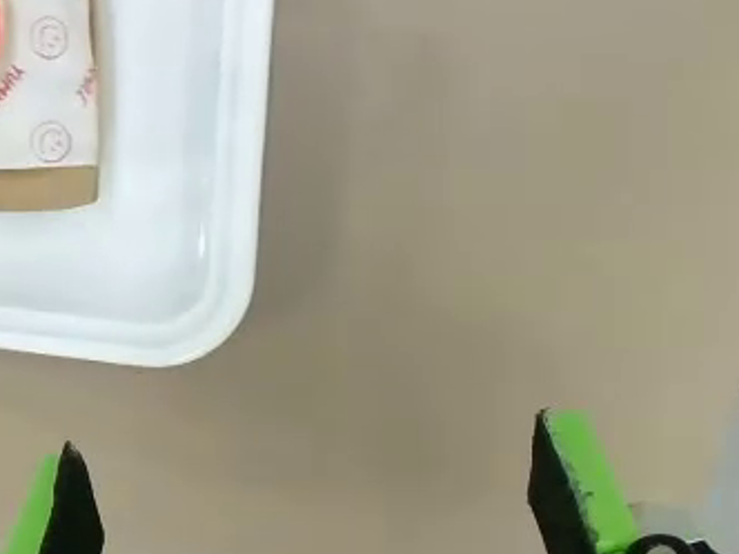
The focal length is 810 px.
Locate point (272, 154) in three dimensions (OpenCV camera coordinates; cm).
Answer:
(-4.0, -5.1, 33.3)

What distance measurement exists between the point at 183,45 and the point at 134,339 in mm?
124

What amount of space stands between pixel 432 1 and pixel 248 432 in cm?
21.1

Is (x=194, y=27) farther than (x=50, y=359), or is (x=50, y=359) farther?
(x=50, y=359)

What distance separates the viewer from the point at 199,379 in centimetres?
36.3

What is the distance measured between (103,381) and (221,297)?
8.5 centimetres

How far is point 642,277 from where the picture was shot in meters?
0.362

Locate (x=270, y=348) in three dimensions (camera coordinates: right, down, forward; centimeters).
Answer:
(-4.4, 3.2, 36.0)

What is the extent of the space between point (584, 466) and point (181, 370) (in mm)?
263

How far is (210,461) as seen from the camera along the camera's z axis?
37.7 centimetres

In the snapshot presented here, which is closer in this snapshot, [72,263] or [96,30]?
[96,30]

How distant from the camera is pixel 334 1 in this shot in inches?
12.39

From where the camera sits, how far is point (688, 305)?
0.368 meters

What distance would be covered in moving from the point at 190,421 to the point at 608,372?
19.9 centimetres

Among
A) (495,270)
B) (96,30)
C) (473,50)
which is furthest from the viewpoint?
(495,270)

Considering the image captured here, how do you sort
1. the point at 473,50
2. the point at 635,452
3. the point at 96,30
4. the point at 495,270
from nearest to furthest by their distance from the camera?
the point at 96,30
the point at 473,50
the point at 495,270
the point at 635,452

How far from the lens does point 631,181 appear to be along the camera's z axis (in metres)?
0.347

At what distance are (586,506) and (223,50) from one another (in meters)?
0.228

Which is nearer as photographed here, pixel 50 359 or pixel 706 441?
pixel 50 359

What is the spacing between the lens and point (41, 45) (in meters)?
0.306

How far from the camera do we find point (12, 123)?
1.036 ft

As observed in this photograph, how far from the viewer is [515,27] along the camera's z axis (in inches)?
12.71

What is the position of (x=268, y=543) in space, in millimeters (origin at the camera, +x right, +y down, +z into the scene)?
(-48, 137, 396)
